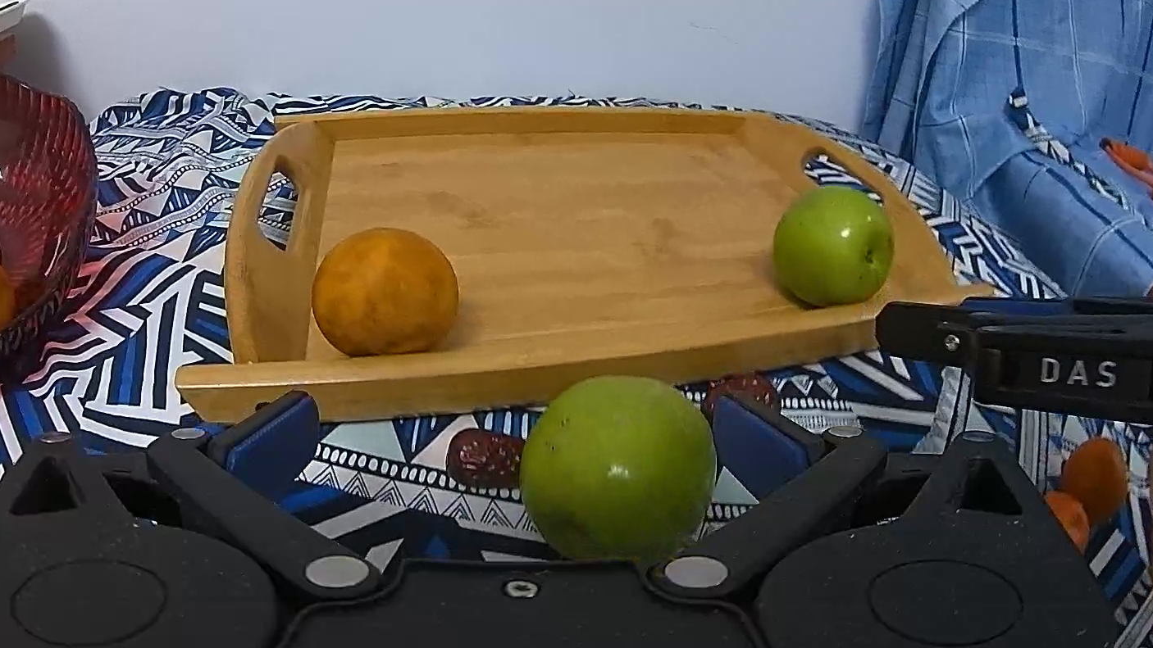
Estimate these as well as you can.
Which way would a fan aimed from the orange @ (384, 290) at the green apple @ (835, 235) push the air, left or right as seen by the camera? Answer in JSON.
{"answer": "right"}
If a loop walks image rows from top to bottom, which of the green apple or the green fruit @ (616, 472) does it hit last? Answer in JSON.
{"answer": "the green fruit"}
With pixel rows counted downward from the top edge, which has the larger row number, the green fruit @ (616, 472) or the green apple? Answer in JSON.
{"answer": "the green fruit"}
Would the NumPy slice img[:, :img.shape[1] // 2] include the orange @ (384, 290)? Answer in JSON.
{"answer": "yes"}
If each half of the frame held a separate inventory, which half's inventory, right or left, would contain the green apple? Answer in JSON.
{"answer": "right"}
